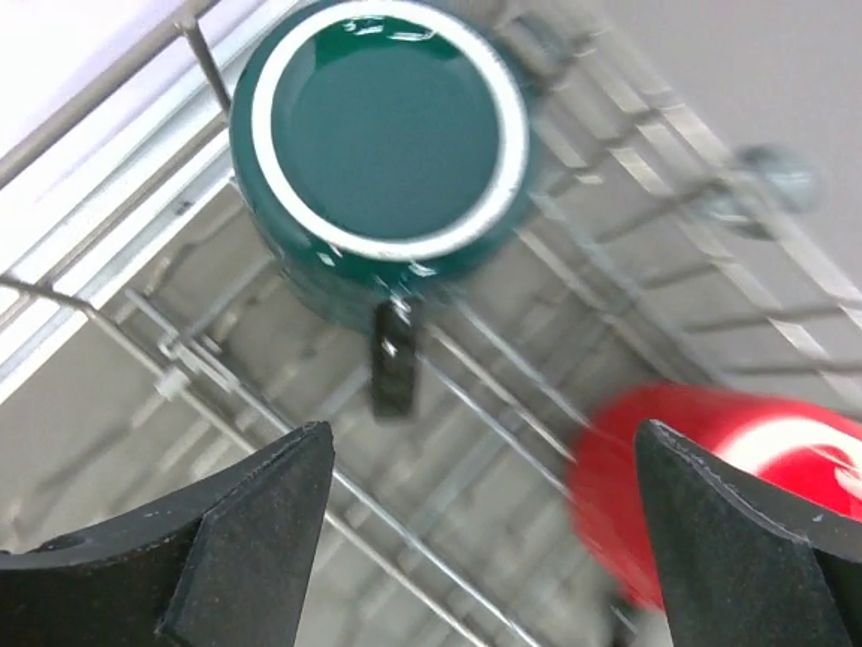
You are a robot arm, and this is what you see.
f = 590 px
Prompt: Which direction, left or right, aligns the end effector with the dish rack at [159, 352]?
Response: For the dish rack at [159, 352], it's left.

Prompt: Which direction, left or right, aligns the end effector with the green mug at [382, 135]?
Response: For the green mug at [382, 135], it's left.

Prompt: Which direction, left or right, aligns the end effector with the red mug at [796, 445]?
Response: For the red mug at [796, 445], it's right.

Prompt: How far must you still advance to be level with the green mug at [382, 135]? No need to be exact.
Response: About 60 millimeters along the axis.

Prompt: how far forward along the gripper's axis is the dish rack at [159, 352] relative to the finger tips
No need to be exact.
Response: Approximately 62 millimeters.

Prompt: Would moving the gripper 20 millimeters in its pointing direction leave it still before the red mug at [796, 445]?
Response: no

